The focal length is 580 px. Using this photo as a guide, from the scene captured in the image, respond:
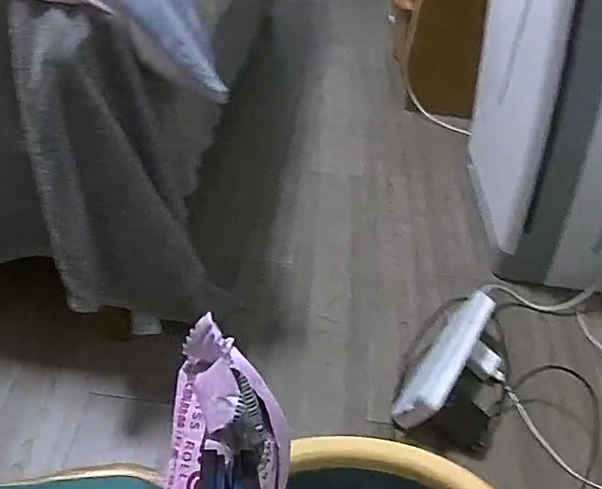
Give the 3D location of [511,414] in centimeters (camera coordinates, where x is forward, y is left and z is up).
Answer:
(70.3, -28.4, -21.5)

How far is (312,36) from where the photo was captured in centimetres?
198.6

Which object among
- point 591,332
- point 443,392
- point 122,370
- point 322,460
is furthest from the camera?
point 591,332

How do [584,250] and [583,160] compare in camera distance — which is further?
[584,250]

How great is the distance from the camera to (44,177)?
0.559m

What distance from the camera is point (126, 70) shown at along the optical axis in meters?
0.603

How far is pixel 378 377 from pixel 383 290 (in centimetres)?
17.7

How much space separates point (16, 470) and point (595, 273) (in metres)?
0.928

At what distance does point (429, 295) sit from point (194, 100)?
47.5 cm

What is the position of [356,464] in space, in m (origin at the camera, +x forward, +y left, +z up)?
(0.351, -0.038, -0.140)

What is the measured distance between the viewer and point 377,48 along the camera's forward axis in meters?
1.900

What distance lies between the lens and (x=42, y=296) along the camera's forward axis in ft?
2.773

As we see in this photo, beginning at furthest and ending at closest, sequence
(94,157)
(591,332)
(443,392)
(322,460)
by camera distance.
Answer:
(591,332), (443,392), (94,157), (322,460)

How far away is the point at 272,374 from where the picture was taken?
0.743m

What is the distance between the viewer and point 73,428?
0.653m

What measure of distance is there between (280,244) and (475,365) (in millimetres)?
392

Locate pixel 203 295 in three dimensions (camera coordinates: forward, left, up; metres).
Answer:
(0.784, 0.134, -0.070)

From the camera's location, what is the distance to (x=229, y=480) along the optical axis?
0.352 ft

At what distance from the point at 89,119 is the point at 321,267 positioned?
0.470 metres

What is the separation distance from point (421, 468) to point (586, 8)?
0.632 m

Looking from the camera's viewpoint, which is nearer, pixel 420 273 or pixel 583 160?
pixel 583 160

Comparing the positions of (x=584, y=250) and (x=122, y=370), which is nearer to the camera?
(x=122, y=370)

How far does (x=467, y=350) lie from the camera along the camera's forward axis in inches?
27.74
